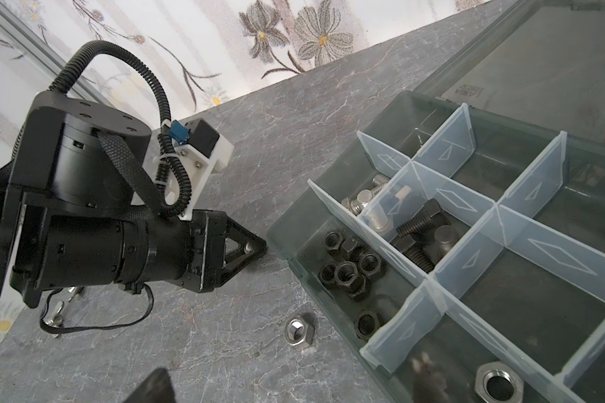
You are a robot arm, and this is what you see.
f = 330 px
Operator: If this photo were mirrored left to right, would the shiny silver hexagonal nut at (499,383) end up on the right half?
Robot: no
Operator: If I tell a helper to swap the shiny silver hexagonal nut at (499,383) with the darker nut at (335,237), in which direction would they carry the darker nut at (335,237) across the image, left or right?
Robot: right
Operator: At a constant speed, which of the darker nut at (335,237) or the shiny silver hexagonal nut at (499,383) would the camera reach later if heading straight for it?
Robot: the darker nut
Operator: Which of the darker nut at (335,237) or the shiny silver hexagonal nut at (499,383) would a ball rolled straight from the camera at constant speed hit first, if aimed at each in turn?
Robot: the shiny silver hexagonal nut
